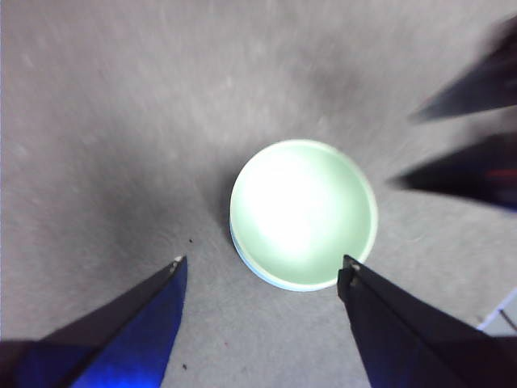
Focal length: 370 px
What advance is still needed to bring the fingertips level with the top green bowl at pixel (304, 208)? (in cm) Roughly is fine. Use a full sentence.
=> Looking down the gripper's axis, the fingertips are behind the top green bowl by 27 centimeters.
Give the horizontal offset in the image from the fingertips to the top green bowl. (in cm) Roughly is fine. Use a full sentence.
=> The off-center distance of the top green bowl from the gripper centerline is 4 centimeters to the right.
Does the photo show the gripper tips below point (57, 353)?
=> No.
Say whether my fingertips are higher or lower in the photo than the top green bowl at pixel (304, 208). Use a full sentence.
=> In the photo, the fingertips appear lower than the top green bowl at pixel (304, 208).
